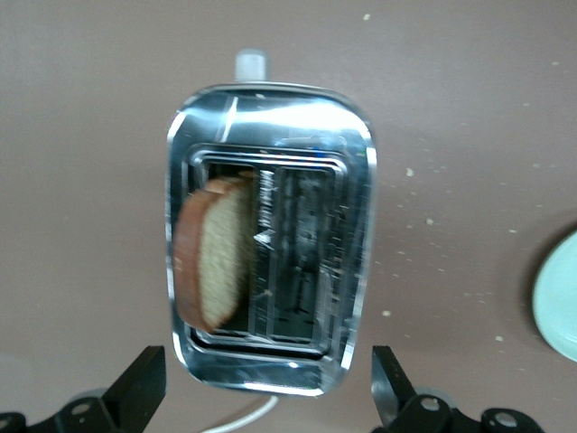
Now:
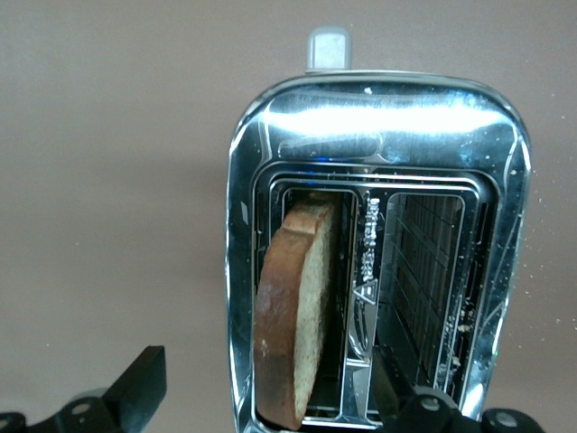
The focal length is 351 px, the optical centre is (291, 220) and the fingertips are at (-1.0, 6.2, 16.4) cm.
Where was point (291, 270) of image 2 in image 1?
[198, 212]
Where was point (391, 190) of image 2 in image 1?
[279, 165]
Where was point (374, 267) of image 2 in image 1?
[271, 222]
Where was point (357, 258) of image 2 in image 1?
[257, 214]
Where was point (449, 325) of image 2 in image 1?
[324, 266]
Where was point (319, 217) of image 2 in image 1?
[229, 183]
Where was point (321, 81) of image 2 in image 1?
[228, 89]
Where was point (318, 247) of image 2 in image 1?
[228, 204]
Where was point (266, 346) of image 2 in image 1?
[179, 262]
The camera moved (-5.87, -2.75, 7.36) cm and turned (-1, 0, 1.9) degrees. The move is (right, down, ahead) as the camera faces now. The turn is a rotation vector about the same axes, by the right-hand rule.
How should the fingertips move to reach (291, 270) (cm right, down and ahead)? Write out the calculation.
In image 1: (198, 212)
Lens distortion: small
Without the rotation = (198, 212) rotated by (1, 0, -1.9) degrees = (198, 209)
Parallax in x = 198 - 291 = -93 px
Pixels from centre = 198 - 291 = -93 px
Depth = (focal length · move right - pixels from centre · move ahead) / parallax = (351 · (-5.87) - (-93) · 7.36) / (-93) = (-2060.37 - (-684.48)) / (-93) = -1375.89 / (-93) = 14.8 cm
Right of the camera = (x - centre x) · depth / focal length = (291 - 291) · 14.8 / 351 = 0.0 cm
Down from the camera = (y - centre y) · depth / focal length = (270 - 220) · 14.8 / 351 = 2.1 cm
From the fingertips = (right, down, depth) - fingertips = (0.0, 2.1, 14.8) - (-1.0, 6.2, 16.4) = (1.0, -4.1, -1.6) cm
Would the fingertips close on that exact spot? no
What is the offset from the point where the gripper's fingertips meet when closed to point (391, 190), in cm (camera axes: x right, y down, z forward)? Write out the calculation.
In image 1: (279, 165)
Lens distortion: small
Without the rotation = (279, 165) rotated by (1, 0, -1.9) degrees = (277, 159)
Parallax in x = 277 - 391 = -114 px
Pixels from centre = 277 - 291 = -14 px
Depth = (focal length · move right - pixels from centre · move ahead) / parallax = (351 · (-5.87) - (-14) · 7.36) / (-114) = (-2060.37 - (-103.04)) / (-114) = -1957.33 / (-114) = 17.2 cm
Right of the camera = (x - centre x) · depth / focal length = (391 - 291) · 17.2 / 351 = 4.9 cm
Down from the camera = (y - centre y) · depth / focal length = (190 - 220) · 17.2 / 351 = -1.5 cm
From the fingertips = (right, down, depth) - fingertips = (4.9, -1.5, 17.2) - (-1.0, 6.2, 16.4) = (5.9, -7.7, 0.8) cm
Would the fingertips close on that exact spot? no
